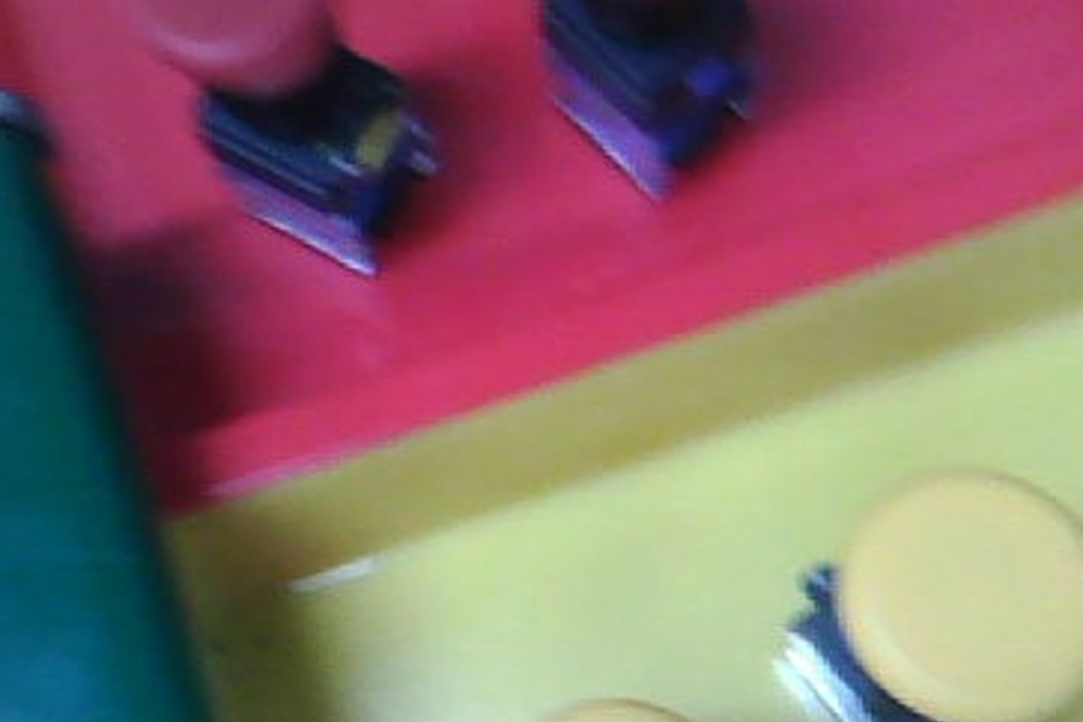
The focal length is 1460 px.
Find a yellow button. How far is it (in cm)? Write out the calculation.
Position in the image: (974, 607)
Endpoints: (920, 711), (1033, 487)
Size in the image = √((1033 − 920)² + (711 − 487)²) = 251 px
Real size ≈ 3.9 cm
Depth = focal length × real size ÷ size in the image = 1460 × 3.9 ÷ 251 = 22.7 cm
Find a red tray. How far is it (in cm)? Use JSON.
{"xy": [1006, 19], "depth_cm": 31.9}
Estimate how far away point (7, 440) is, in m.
0.250
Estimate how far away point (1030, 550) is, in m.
0.222
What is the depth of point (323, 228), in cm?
30.8
